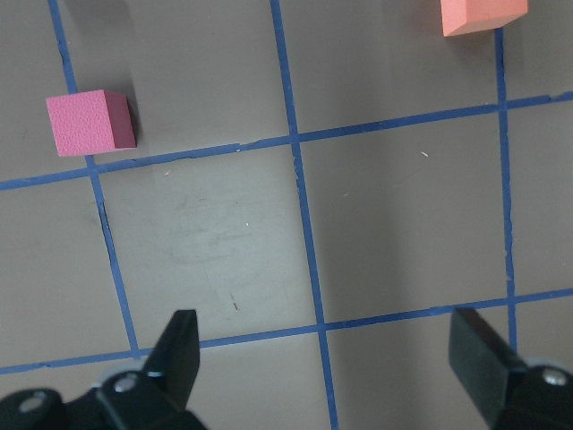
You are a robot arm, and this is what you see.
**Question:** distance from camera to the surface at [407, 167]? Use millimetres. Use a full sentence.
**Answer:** The surface at [407, 167] appears at a camera distance of 481 mm.

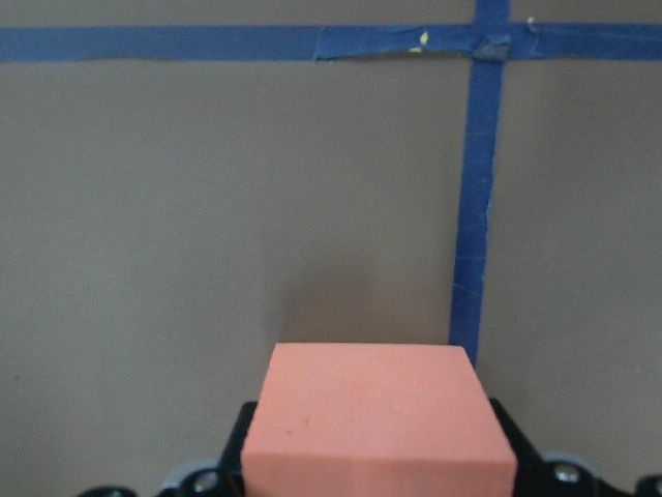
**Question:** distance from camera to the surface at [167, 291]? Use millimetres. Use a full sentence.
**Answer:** The surface at [167, 291] appears at a camera distance of 158 mm.

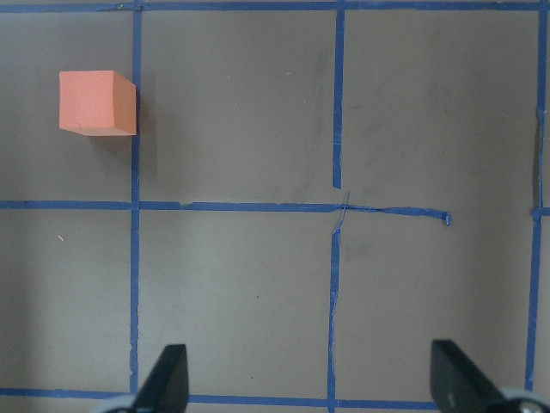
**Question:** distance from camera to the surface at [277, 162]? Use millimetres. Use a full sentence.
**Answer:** The surface at [277, 162] appears at a camera distance of 471 mm.

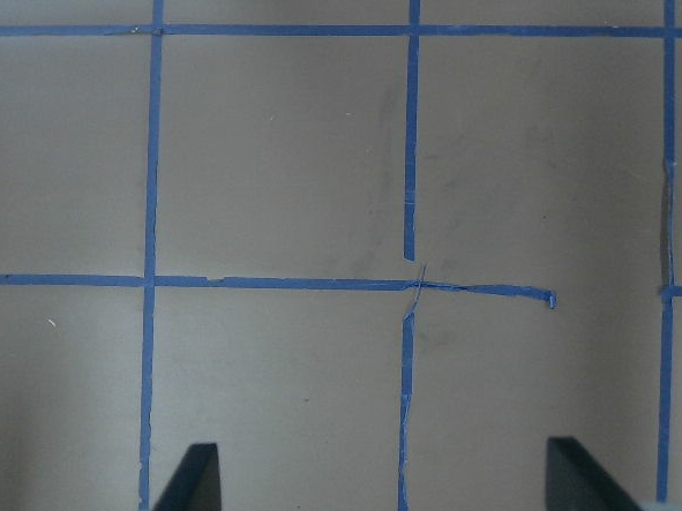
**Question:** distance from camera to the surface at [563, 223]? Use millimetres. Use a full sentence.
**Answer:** The surface at [563, 223] appears at a camera distance of 487 mm.

